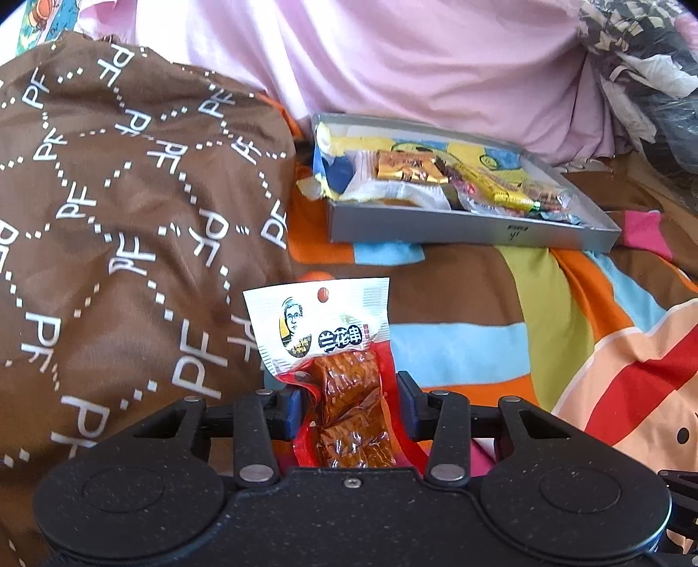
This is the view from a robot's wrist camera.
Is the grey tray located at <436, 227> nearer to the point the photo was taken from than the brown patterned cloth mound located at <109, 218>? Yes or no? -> No
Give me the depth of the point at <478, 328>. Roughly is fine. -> 22 cm
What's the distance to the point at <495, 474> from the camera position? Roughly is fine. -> 6 cm
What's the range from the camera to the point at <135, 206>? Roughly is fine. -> 16 cm
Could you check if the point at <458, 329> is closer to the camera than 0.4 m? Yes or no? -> Yes
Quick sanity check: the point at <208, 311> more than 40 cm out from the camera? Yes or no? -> No
